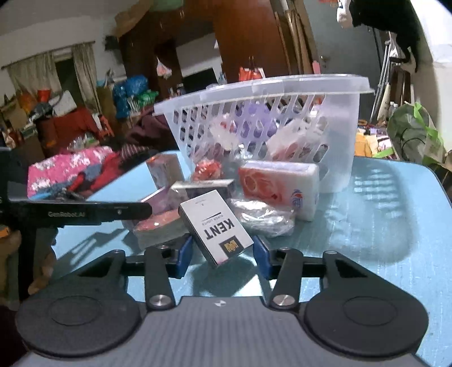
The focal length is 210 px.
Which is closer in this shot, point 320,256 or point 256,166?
point 320,256

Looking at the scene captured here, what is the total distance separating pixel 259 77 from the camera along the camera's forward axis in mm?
2081

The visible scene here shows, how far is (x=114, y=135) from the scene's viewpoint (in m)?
3.23

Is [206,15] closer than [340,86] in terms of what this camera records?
No

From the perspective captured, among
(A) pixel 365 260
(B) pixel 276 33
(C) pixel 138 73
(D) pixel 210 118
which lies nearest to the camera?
(A) pixel 365 260

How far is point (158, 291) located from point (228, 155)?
219 millimetres

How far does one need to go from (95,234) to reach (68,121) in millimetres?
3080

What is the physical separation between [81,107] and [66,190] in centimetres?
260.1

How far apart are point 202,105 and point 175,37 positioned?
9.969 feet

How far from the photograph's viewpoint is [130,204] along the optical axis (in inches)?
7.37

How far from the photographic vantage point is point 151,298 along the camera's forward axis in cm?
5.5

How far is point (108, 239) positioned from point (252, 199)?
7.38 inches

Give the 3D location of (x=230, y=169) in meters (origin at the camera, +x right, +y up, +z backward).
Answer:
(0.008, 0.025, -0.272)

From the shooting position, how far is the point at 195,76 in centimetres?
281.0

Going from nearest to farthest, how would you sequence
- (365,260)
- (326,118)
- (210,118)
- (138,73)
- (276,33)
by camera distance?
(365,260)
(326,118)
(210,118)
(276,33)
(138,73)

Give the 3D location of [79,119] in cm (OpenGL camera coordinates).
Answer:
(-218.7, 104.8, -251.6)

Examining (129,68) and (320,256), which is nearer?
(320,256)

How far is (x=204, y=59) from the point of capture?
277.6 centimetres

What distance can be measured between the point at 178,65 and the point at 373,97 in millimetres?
2948

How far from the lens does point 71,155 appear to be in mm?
1306

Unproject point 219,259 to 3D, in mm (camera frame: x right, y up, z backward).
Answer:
(-3, -42, -119)

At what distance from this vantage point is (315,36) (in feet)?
5.84

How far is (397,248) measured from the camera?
0.421ft
